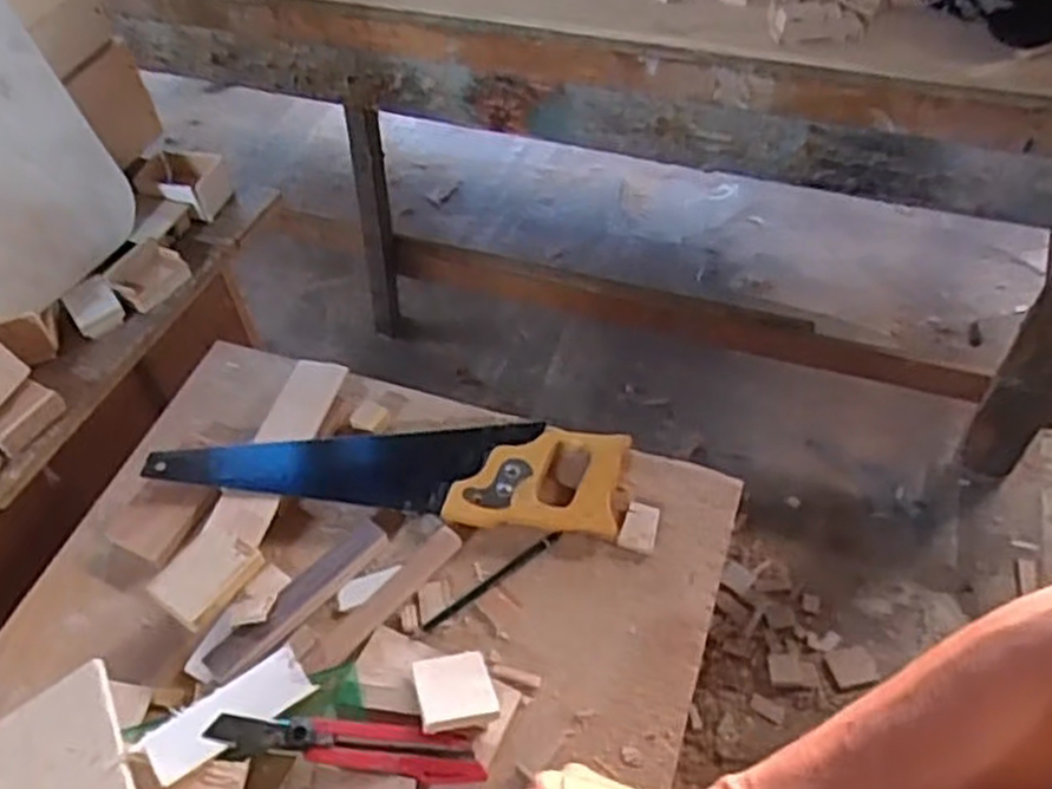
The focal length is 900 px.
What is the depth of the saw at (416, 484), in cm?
78.3
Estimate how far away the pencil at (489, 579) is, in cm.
70.8
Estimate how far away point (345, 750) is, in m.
0.61
